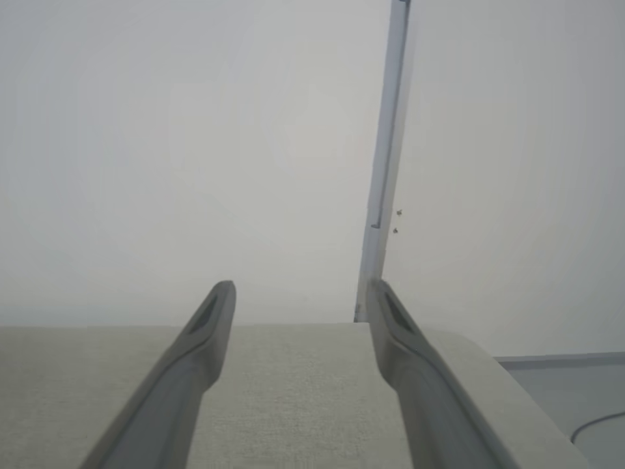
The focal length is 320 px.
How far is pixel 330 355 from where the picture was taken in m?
0.413

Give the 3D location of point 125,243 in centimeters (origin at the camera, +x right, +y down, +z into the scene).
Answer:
(-32.4, 1.6, 53.6)

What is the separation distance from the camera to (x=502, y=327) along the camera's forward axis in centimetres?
78.2

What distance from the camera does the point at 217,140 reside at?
1.676 ft

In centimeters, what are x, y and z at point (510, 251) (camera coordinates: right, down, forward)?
(42.6, 3.6, 70.8)

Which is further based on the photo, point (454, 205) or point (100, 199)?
point (454, 205)

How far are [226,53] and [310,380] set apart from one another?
0.472m

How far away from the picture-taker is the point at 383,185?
1.956 ft

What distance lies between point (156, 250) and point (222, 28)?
37.5 centimetres

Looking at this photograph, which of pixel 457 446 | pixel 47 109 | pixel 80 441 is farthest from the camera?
pixel 47 109

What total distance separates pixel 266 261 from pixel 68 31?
1.535 feet

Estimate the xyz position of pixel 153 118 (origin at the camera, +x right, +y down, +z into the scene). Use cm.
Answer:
(-24.8, -18.0, 48.2)

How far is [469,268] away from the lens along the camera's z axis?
2.309 ft

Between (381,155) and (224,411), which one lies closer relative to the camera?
(224,411)

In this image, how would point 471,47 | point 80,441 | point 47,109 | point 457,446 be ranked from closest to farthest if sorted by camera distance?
point 457,446, point 80,441, point 47,109, point 471,47

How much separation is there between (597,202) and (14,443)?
1.021 metres

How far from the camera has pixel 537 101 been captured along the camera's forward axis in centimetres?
60.0

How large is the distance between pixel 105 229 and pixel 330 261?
0.405 metres

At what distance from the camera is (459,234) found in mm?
669

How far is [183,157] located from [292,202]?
197 millimetres

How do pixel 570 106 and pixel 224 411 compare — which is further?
pixel 570 106

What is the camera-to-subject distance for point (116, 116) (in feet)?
1.542

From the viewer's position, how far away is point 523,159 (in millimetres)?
638
